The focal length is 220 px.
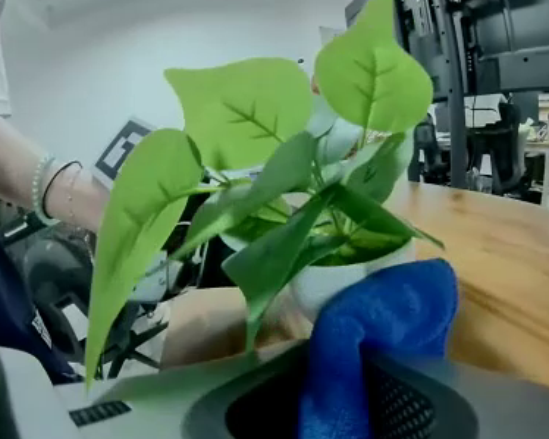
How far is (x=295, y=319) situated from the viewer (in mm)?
201

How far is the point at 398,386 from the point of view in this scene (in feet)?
0.184

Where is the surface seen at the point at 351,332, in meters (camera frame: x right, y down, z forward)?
(0.032, 0.051, 0.087)

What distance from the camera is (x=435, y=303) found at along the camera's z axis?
0.090m

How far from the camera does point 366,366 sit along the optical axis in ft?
0.252

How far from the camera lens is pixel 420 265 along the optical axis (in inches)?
3.93

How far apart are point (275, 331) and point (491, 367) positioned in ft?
0.589

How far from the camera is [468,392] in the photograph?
0.038m

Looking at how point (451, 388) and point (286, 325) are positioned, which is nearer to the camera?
point (451, 388)

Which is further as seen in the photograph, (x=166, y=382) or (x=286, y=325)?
(x=286, y=325)

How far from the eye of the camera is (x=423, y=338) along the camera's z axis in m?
0.087

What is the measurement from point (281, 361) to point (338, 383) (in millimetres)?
25

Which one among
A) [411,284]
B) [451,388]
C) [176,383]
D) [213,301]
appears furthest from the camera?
[213,301]

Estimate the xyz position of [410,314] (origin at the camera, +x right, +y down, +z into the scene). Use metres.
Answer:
(0.065, 0.048, 0.090)

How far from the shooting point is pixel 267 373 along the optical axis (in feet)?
0.238

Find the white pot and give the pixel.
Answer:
[314,281]

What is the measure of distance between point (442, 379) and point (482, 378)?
1.5 cm

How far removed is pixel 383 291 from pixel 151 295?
18.0cm
